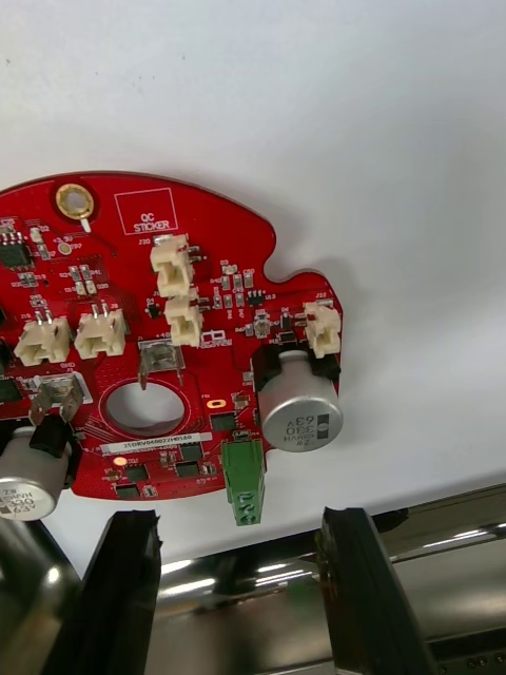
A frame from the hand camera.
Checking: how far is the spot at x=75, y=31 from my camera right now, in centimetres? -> 7.1
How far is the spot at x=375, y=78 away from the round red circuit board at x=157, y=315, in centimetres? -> 6.2
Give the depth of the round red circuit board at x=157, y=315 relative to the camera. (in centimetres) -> 8.4
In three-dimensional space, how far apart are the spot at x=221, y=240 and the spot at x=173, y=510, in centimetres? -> 8.9
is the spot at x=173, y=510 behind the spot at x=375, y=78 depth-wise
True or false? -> true
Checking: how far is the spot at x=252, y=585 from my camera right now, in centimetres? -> 13.1
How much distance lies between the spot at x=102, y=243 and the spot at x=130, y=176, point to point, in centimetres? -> 1.3
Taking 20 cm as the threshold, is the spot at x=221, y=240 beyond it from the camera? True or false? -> false
